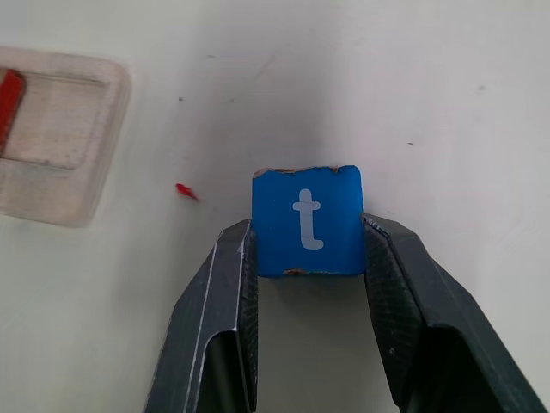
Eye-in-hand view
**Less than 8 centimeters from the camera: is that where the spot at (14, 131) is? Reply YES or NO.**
NO

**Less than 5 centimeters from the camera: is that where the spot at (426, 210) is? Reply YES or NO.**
NO

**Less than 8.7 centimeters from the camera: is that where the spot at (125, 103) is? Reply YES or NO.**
NO

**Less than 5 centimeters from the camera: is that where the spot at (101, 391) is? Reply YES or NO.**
NO

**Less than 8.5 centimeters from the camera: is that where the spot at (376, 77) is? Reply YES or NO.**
NO

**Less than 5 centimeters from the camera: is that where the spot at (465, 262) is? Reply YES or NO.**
NO

